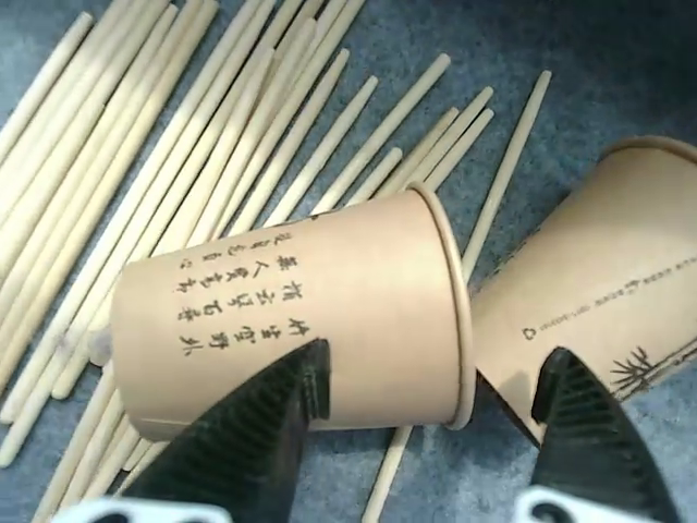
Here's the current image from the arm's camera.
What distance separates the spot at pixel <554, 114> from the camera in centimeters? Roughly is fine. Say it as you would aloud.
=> Seventeen centimetres.
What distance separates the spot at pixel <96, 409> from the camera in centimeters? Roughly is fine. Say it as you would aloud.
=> Fifteen centimetres.
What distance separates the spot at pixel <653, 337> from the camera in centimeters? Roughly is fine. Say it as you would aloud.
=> Twelve centimetres.
